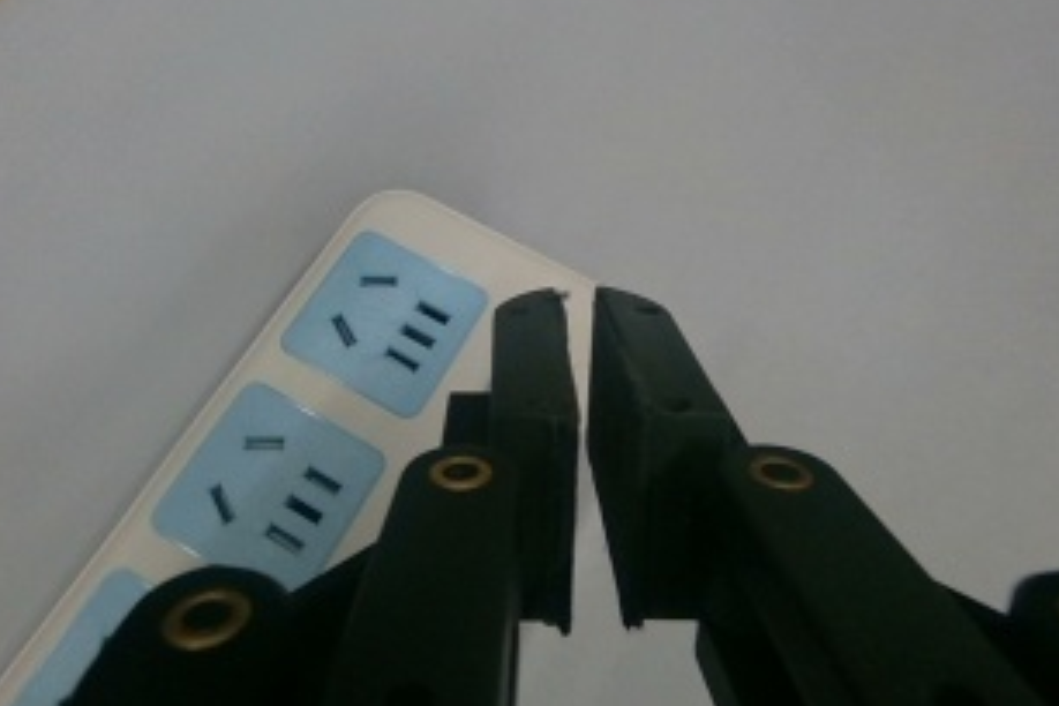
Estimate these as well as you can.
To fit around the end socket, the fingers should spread three centimetres.
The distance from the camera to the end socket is sixteen centimetres.
